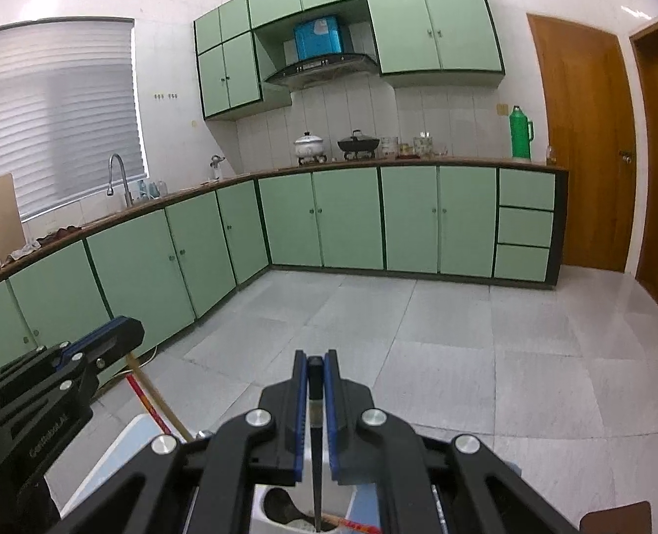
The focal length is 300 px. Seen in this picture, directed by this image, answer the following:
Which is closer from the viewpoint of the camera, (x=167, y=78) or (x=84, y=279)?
(x=84, y=279)

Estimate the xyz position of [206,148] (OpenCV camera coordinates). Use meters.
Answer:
(-1.047, -1.054, 2.340)

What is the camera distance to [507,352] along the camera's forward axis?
1.160 metres

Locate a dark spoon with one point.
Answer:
(282, 506)

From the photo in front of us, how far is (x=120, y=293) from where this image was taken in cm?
122.2

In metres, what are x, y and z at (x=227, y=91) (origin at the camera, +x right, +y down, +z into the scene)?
(-0.804, -1.445, 2.059)

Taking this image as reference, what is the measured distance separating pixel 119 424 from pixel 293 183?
1.812 meters

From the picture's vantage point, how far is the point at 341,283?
2.031 meters

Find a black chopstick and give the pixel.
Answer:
(316, 457)

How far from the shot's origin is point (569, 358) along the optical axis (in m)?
1.019

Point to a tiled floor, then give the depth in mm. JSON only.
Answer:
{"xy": [461, 334], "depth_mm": 1347}

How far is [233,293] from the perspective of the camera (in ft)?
6.854

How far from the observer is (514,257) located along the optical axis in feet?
5.325

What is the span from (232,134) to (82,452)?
2.765 meters

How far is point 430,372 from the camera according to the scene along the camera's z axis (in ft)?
3.746

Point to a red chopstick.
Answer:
(358,525)

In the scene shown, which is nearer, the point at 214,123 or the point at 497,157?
the point at 497,157

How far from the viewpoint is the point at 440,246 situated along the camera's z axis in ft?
5.950

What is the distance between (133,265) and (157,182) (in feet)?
3.134

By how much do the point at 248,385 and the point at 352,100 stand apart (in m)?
2.161

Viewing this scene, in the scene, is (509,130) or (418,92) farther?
(418,92)
